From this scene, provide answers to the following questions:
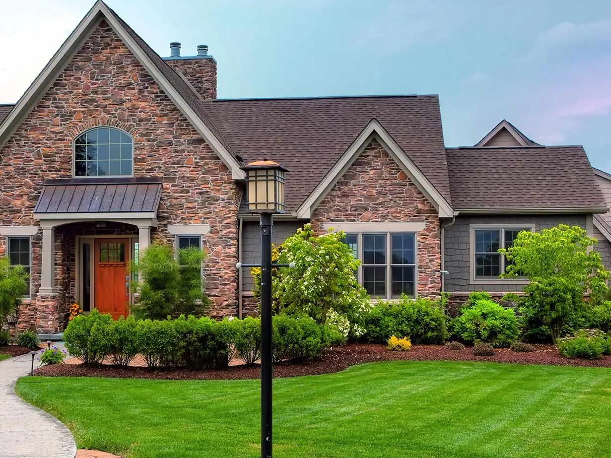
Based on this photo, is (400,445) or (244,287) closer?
(400,445)

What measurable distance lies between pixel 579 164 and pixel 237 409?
52.9 ft

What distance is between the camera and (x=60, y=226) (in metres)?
20.0

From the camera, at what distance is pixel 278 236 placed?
2101 cm

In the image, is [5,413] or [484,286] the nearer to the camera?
[5,413]

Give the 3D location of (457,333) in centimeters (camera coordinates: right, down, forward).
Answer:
(380, 262, 1956)

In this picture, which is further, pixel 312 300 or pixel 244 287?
pixel 244 287

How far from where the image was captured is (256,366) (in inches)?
591

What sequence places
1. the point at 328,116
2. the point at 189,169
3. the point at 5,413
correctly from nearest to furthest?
1. the point at 5,413
2. the point at 189,169
3. the point at 328,116

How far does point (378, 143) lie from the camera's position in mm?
20525

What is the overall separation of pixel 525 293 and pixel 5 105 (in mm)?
18311

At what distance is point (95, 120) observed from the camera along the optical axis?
20.4m

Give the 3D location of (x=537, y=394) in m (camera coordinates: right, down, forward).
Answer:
(3.70, 2.65, 12.60)

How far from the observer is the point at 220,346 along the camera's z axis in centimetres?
1475

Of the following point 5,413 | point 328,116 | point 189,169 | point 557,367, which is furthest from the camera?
point 328,116

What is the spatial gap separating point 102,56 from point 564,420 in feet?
49.8

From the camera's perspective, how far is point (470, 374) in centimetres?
1475

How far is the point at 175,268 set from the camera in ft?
57.0

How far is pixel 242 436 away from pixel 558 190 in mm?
15857

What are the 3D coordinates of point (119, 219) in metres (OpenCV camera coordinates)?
(-4.79, -0.26, 19.42)

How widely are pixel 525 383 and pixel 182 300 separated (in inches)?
304

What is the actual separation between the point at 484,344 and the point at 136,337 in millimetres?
7931

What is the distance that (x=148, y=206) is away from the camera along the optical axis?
19557mm
